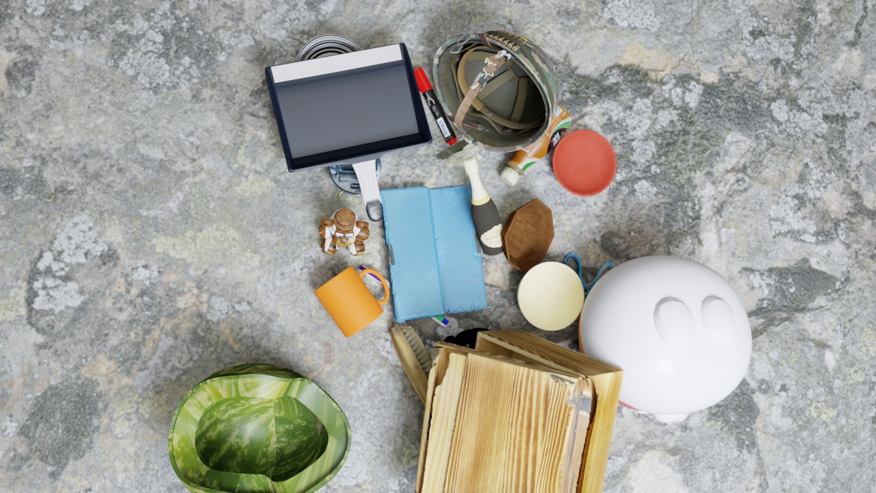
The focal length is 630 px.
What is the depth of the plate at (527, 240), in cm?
110.9
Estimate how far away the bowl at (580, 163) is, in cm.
115.3
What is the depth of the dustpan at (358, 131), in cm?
101.3
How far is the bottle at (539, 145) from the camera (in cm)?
112.7
